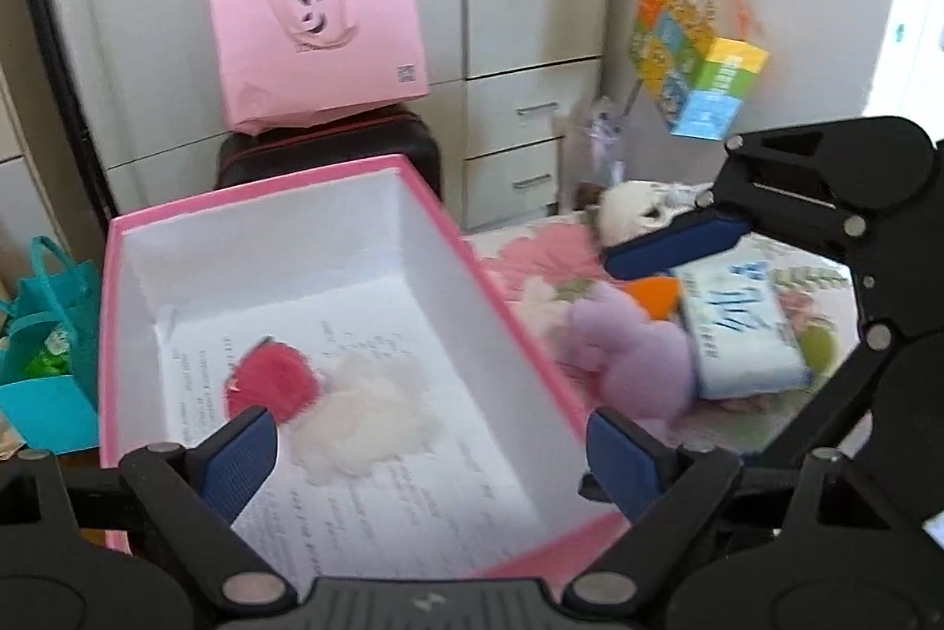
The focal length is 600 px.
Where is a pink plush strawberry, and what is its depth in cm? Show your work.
Pixel: (274, 376)
Endpoints: (242, 358), (292, 417)
Size in the image = sqrt((292 - 242)^2 + (417 - 358)^2) = 77 px
Real size ≈ 4.5 cm
Depth = focal length * real size / size in the image = 600 * 4.5 / 77 = 35.1 cm
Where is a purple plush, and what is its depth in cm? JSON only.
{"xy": [639, 357], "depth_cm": 35.7}
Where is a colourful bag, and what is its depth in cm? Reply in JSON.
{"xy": [51, 412], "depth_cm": 78.5}
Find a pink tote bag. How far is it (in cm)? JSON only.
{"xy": [319, 39], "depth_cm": 83.9}
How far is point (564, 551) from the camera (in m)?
0.204
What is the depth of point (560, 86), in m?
1.228
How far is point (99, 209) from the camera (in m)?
1.016
